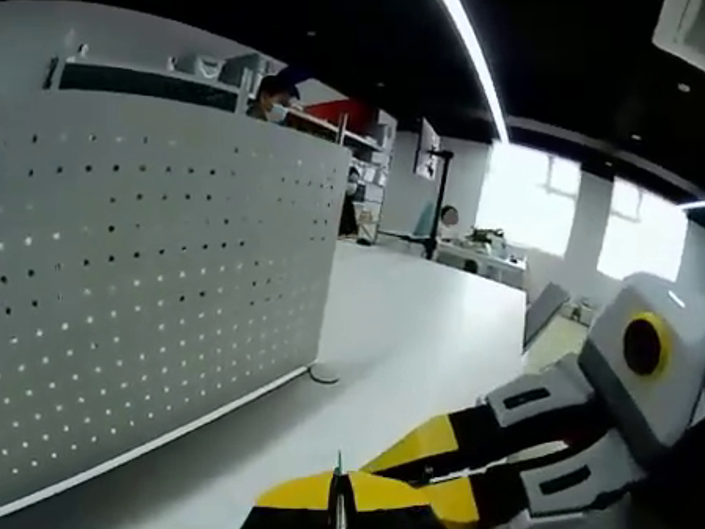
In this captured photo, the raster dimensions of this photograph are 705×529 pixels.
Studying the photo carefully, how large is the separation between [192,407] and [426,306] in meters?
0.829

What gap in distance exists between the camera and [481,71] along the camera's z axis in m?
2.750

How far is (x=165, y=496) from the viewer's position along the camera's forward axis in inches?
9.21

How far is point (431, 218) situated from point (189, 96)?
2190 mm

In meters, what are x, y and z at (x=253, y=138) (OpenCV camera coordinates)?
(-0.104, -0.139, 0.332)

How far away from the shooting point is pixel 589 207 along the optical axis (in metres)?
4.501

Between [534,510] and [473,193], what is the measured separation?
5.699 metres

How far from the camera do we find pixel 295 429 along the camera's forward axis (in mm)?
395

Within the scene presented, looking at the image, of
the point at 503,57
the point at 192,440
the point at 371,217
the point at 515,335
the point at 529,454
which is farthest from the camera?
the point at 371,217

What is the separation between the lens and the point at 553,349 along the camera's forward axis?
315.2 cm

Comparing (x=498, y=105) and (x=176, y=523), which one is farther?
(x=498, y=105)

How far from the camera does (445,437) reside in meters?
0.126

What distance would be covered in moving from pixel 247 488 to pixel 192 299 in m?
0.212

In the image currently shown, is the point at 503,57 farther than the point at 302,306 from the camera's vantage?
Yes

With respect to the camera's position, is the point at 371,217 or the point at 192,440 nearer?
the point at 192,440

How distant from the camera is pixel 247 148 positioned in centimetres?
32.8

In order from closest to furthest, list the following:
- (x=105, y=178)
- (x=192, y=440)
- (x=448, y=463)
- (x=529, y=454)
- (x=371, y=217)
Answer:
1. (x=448, y=463)
2. (x=105, y=178)
3. (x=192, y=440)
4. (x=529, y=454)
5. (x=371, y=217)

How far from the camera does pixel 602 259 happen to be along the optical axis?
4391mm

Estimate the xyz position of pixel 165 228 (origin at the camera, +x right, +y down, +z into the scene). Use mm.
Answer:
(-170, -38, 271)

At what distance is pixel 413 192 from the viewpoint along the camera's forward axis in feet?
18.308

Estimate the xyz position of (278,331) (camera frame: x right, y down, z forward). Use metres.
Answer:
(-0.105, 0.095, 0.458)

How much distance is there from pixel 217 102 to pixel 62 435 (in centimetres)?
303.6

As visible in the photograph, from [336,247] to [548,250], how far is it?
4.412 m
